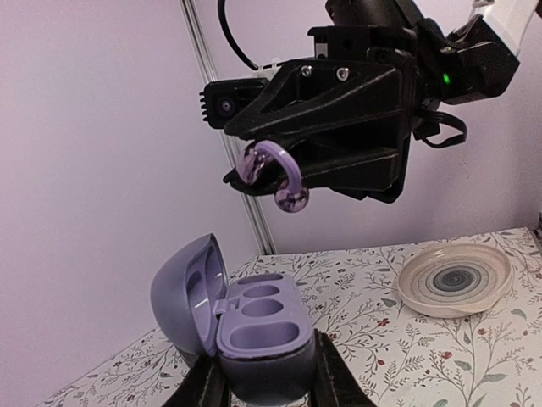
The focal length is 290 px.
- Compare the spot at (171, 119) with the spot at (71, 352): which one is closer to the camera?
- the spot at (71, 352)
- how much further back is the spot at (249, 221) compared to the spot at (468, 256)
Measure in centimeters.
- 44 cm
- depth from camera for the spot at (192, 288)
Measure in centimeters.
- 8 cm
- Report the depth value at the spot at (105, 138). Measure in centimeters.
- 53 cm
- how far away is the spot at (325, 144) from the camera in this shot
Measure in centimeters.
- 13 cm
